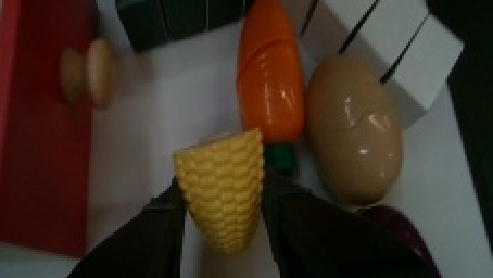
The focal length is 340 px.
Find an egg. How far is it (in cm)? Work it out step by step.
Position in the image: (352, 127)
Opposite edges: (312, 143), (396, 115)
Apparent size = sqrt((396 - 312)**2 + (143 - 115)**2) = 89 px
Real size ~ 3.8 cm
Distance from the camera = focal length * real size / apparent size = 340 * 3.8 / 89 = 14.5 cm
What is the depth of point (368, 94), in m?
0.151
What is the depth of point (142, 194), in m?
0.181
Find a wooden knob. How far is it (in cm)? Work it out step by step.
Position in the image: (90, 74)
Opposite edges: (59, 73), (114, 73)
Apparent size = 114 - 59 = 55 px
Real size ~ 2.1 cm
Distance from the camera = focal length * real size / apparent size = 340 * 2.1 / 55 = 13.0 cm
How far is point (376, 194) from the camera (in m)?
0.150
